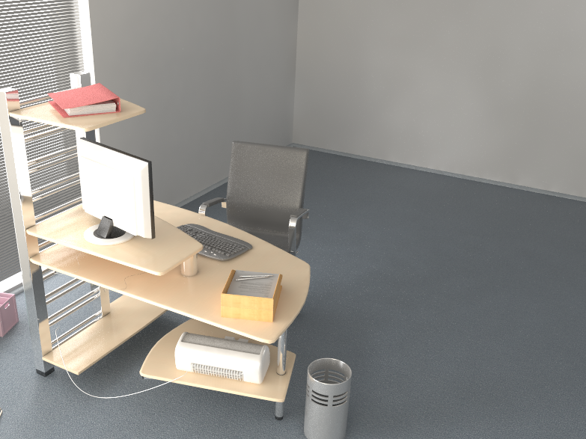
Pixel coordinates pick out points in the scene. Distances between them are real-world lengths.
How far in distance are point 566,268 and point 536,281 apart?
0.38m

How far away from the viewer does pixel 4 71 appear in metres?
4.00

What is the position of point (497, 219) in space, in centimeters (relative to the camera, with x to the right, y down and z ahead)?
(178, 0, 588)

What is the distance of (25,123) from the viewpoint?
422 centimetres

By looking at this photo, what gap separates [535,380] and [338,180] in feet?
10.7

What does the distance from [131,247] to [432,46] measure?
176 inches

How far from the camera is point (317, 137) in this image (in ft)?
24.5

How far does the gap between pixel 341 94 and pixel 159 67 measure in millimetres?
2516

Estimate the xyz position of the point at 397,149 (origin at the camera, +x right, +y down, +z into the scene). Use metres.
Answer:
(1.10, -0.74, 7.08)

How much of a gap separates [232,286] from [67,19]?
8.13ft

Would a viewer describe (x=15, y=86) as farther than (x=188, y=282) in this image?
Yes

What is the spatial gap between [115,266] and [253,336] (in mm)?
900

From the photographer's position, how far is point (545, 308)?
450cm

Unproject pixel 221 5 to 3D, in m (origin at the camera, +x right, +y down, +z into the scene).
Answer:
(-0.62, -1.86, 5.80)

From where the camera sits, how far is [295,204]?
4.06 metres

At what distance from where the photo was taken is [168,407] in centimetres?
338

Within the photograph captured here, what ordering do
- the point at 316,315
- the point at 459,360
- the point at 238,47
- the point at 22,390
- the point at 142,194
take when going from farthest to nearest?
the point at 238,47 → the point at 316,315 → the point at 459,360 → the point at 22,390 → the point at 142,194

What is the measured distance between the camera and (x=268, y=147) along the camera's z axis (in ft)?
13.4

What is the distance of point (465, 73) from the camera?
6.50 m

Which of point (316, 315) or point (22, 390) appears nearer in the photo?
point (22, 390)

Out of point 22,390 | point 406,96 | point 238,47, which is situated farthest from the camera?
point 406,96

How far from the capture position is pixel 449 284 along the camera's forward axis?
15.6 feet
